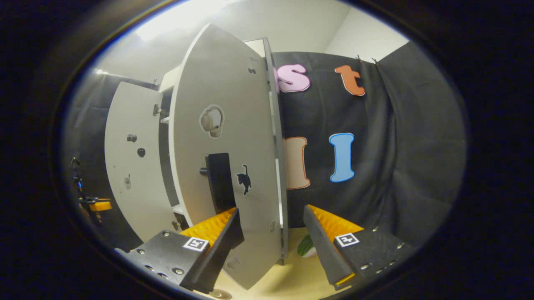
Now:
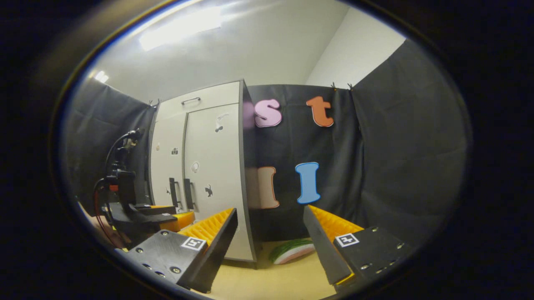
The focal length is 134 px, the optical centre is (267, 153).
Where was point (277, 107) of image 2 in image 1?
[303, 72]
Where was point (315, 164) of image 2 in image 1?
[350, 135]
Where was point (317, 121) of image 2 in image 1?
[349, 88]
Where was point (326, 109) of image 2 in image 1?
[356, 78]
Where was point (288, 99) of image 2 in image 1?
[314, 65]
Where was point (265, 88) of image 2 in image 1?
[287, 54]
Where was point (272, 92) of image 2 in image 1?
[295, 58]
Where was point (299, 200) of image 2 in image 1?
[333, 178]
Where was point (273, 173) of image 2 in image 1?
[304, 146]
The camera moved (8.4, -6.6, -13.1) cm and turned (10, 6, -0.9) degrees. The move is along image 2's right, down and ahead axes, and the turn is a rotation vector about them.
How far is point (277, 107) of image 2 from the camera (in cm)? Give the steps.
Match in image 1: (303, 72)
Lens distortion: too large to triangulate
Depth ≈ 89.6 cm
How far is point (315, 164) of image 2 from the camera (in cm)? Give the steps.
Match in image 1: (350, 135)
Lens distortion: too large to triangulate
Depth ≈ 83.3 cm
